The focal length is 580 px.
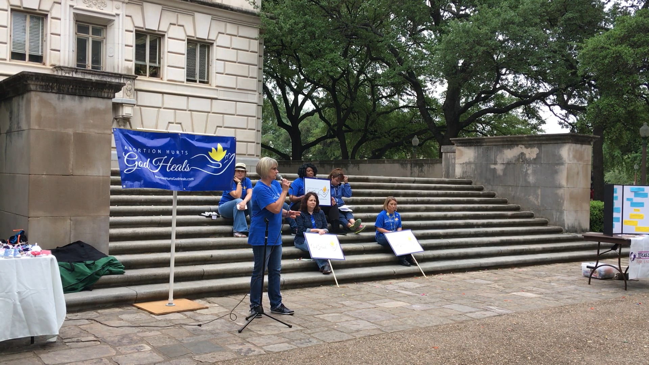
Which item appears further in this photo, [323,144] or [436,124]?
[323,144]

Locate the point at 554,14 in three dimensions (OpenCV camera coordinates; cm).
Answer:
(899, -655, 2269)

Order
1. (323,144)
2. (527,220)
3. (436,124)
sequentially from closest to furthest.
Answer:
(527,220) → (436,124) → (323,144)

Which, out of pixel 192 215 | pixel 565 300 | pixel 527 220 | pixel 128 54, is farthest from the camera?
pixel 128 54

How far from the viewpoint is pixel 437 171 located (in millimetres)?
20859

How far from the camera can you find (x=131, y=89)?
19328 mm

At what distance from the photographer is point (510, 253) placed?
13.4 meters

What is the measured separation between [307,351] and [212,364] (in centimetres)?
100

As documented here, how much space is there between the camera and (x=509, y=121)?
32.0 metres

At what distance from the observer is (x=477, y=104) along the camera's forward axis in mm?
28453

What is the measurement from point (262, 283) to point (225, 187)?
5.90 ft

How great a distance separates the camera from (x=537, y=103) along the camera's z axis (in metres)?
26.9

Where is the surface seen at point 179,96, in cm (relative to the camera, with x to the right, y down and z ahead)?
(-514, -306, 2059)

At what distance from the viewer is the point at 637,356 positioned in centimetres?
608

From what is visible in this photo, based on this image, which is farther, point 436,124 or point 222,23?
point 436,124

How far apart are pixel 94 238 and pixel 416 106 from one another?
2505 cm

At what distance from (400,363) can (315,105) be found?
2793cm

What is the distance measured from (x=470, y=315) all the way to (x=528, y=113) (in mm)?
21870

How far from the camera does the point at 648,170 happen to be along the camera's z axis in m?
52.7

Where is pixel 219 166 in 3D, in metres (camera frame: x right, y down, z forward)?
(-1.47, -0.23, 8.12)

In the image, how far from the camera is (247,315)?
7.47 metres

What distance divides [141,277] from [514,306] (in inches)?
215

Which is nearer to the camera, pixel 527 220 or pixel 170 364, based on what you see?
pixel 170 364
